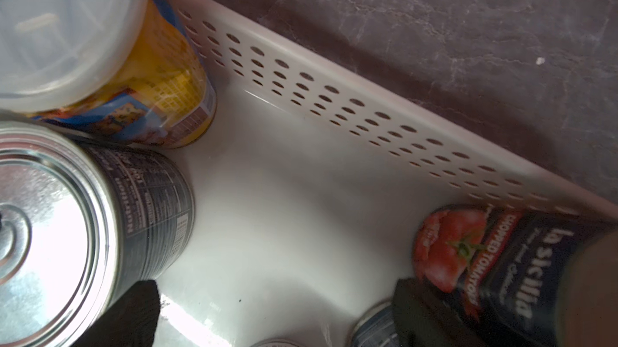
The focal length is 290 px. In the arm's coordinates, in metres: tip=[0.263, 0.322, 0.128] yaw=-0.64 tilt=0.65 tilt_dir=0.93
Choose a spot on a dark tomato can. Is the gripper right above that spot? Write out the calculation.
Dark tomato can: pixel (536, 283)
Going straight down, the gripper lands at: (273, 241)
Gap right in the picture ≈ 0.102 m
Gap up in the picture ≈ 0.000 m
Picture right, in the arm's axes = (cos(yaw), sin(yaw)) = (cos(-0.64), sin(-0.64)) = (0.802, -0.597)
Picture up, in the arm's axes = (-sin(yaw), cos(yaw)) = (0.597, 0.802)
Move = gap right · picture right + gap up · picture up = 0.102 · (0.802, -0.597) + 0.000 · (0.597, 0.802) = (0.082, -0.061) m
New position = tip + move = (0.263, 0.322) + (0.082, -0.061) = (0.345, 0.261) m
Length of the move = √(0.082² + (-0.061)²) = 0.102 m
Lined up (within 0.02 m)? 0.102 ≥ 0.02, so no
